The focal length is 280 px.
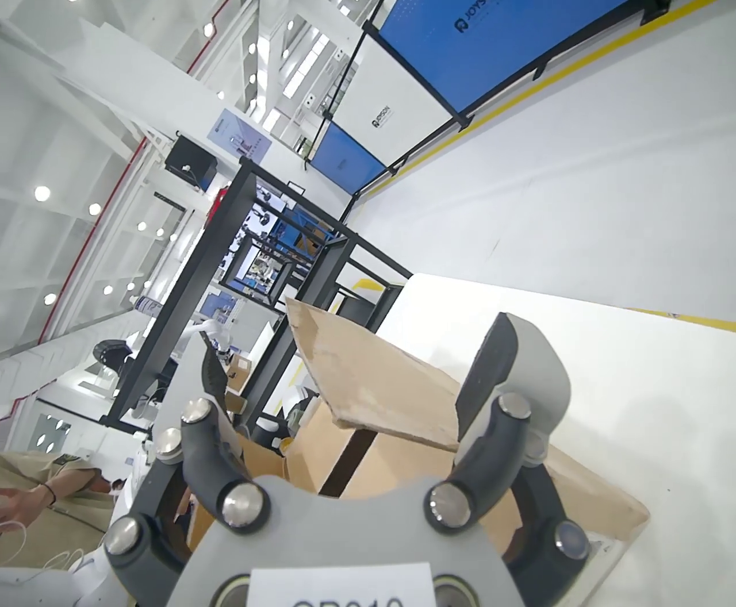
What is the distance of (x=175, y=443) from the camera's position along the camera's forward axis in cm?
7.4

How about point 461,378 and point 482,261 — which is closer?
point 461,378

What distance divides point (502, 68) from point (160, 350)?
8.955 ft

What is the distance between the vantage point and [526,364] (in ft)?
0.254

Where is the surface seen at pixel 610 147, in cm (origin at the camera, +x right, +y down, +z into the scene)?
(104.0, -66.1, 106.4)

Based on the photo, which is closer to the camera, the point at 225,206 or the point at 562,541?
the point at 562,541

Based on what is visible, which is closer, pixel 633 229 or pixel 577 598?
pixel 577 598

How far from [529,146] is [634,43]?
67.8 centimetres

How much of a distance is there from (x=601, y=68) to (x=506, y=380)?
2.180 m

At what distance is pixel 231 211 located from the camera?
747 millimetres

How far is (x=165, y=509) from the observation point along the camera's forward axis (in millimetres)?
68

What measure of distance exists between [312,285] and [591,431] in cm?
82.7

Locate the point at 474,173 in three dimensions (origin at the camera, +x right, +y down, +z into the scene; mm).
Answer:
(810, -931, 1930)

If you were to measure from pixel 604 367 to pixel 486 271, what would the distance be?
117.7 centimetres

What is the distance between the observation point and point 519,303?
38.1 cm

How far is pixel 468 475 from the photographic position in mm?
62

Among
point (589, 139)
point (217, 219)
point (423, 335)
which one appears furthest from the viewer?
point (589, 139)

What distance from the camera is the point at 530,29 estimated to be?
62.22 inches

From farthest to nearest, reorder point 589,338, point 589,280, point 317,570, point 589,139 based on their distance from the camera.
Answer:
point 589,139, point 589,280, point 589,338, point 317,570

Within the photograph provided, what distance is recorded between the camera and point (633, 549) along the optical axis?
0.183m

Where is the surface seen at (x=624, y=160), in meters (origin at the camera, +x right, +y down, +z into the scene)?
(1.021, -0.565, 0.983)

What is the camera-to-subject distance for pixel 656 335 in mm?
240

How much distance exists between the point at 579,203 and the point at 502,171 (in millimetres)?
701
